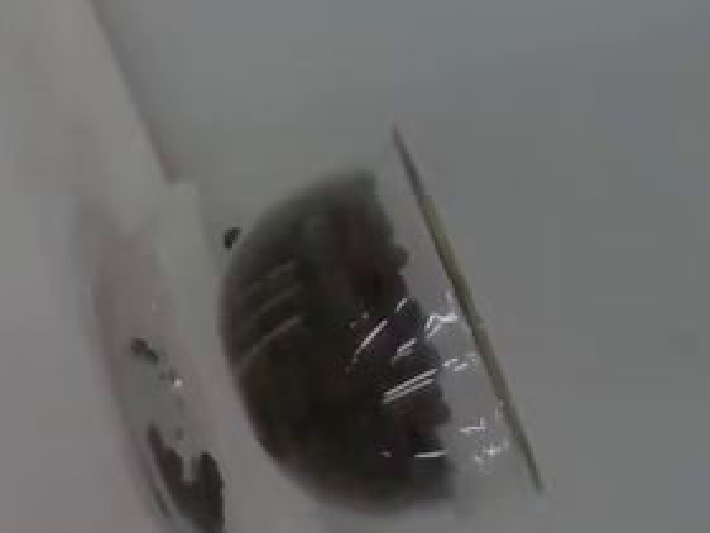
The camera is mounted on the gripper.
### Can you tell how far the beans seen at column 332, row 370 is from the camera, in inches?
12.6in

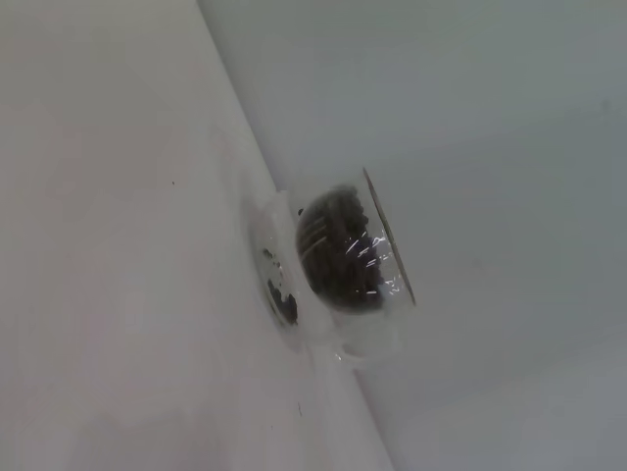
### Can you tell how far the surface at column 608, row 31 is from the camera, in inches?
20.2in

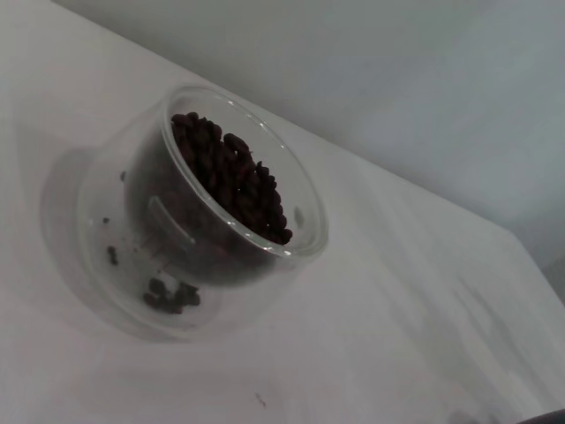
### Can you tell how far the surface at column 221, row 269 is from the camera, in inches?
8.2in

